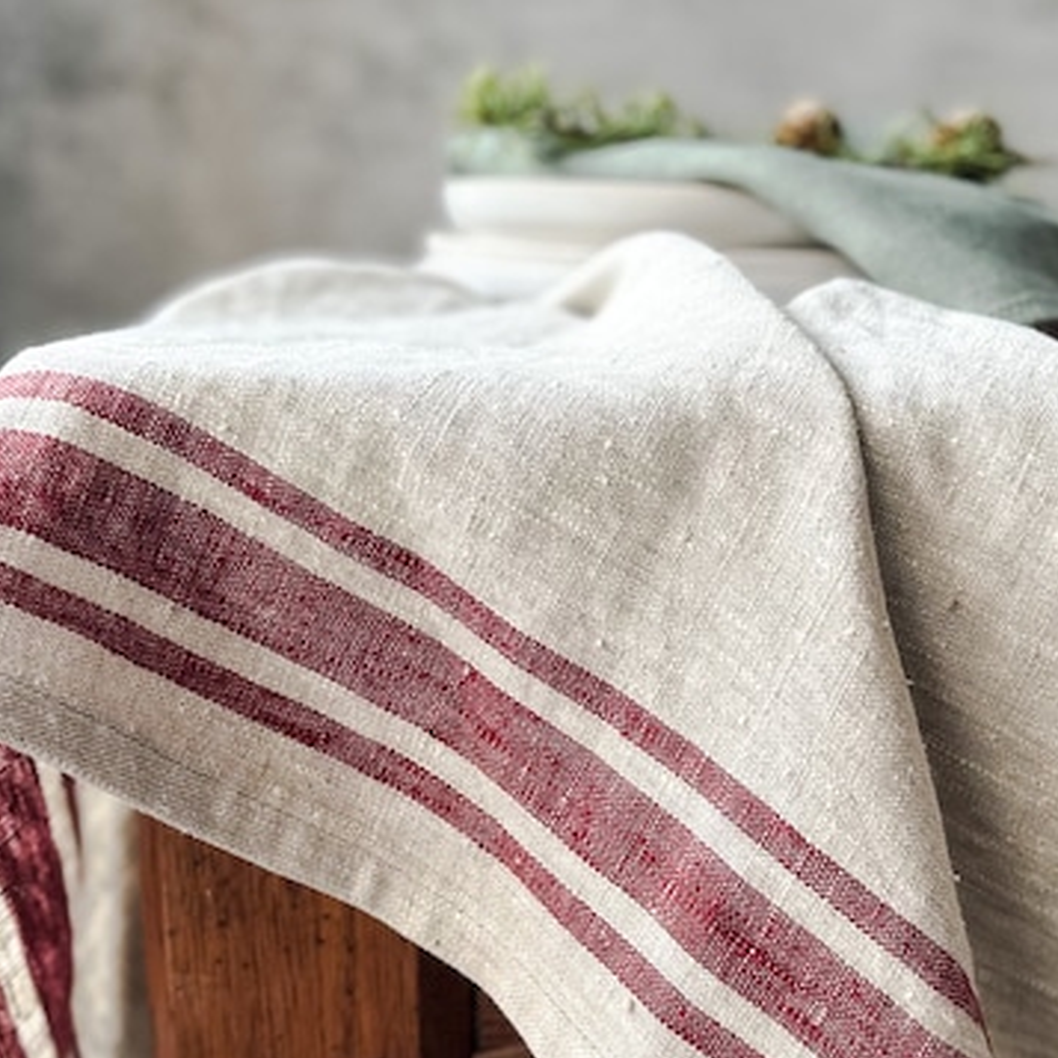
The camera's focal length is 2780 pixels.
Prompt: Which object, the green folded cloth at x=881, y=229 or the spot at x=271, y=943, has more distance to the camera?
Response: It would be the green folded cloth at x=881, y=229.

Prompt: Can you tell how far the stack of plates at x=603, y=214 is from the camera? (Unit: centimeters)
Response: That's 100.9 cm.

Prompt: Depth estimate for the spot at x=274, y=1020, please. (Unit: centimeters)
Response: It's about 76.7 cm away.

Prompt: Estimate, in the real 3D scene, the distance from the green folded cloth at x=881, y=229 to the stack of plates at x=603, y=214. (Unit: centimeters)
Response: My estimate is 11.7 cm.

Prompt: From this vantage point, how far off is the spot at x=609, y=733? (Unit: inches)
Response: Estimated at 28.4 in.

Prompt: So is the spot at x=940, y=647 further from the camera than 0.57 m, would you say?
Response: Yes

